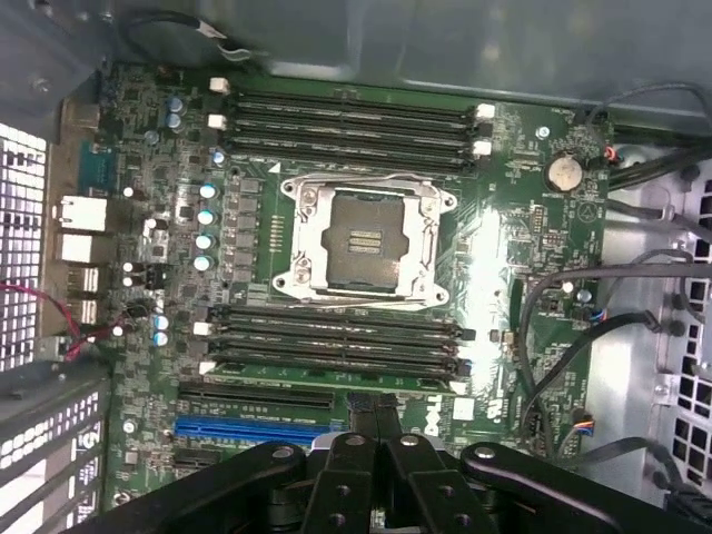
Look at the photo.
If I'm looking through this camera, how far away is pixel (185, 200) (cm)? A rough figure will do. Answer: around 25 cm
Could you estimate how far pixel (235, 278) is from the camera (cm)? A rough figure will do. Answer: around 25 cm
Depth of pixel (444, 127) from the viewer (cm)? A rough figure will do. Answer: around 25 cm
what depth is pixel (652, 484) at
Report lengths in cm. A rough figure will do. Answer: around 27 cm
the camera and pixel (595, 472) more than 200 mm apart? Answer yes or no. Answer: yes
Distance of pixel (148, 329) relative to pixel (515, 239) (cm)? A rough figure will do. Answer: around 22 cm
